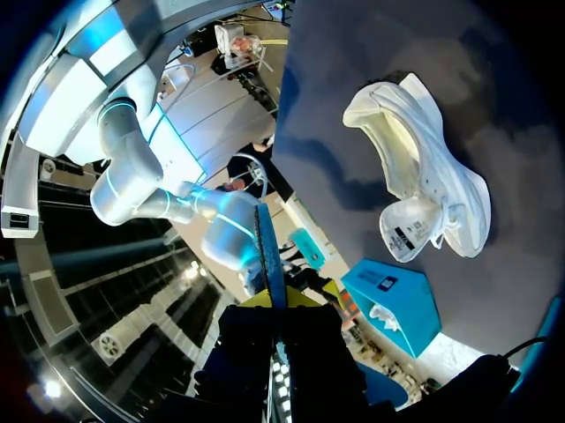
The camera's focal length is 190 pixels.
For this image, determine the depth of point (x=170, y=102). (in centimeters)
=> 200.6 cm
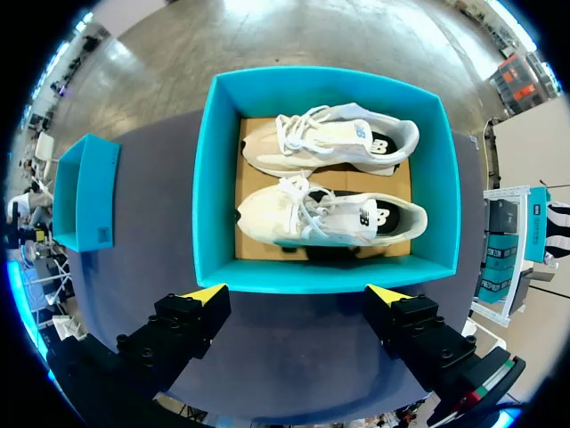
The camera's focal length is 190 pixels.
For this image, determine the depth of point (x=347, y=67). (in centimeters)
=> 109.3 cm
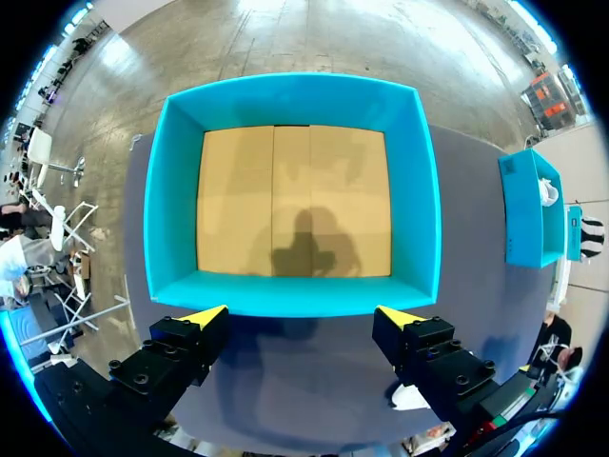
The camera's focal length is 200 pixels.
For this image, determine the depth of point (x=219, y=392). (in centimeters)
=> 34.1 cm
